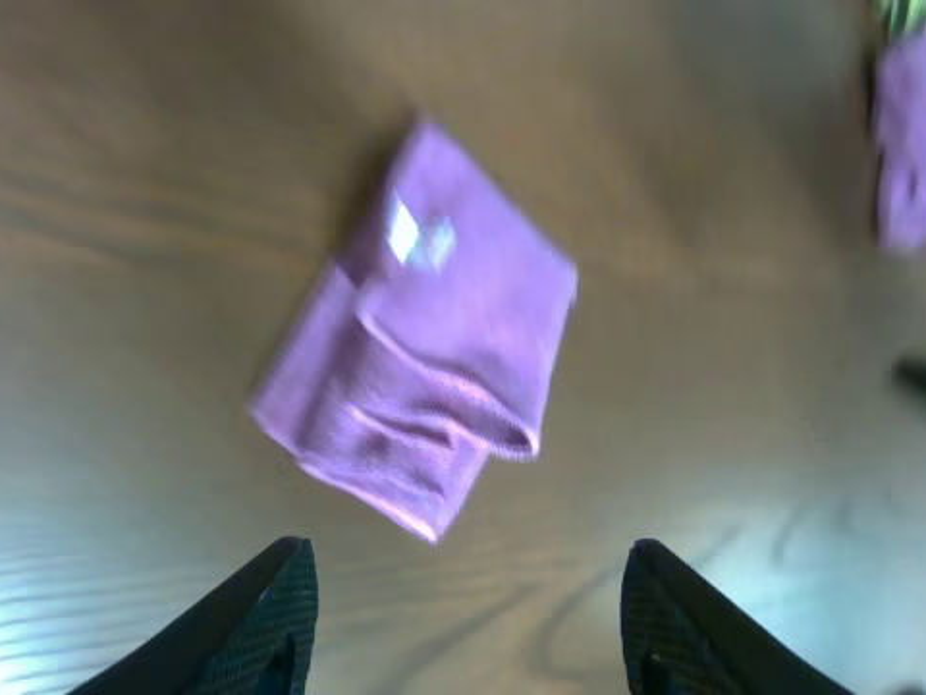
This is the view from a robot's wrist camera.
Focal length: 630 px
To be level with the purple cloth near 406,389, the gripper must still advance 7 inches.
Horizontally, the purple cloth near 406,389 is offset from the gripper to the left.
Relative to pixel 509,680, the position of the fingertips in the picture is higher.
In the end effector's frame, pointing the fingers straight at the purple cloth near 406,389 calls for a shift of 1 inch to the left and 3 inches down.
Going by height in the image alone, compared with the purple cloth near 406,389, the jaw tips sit lower.
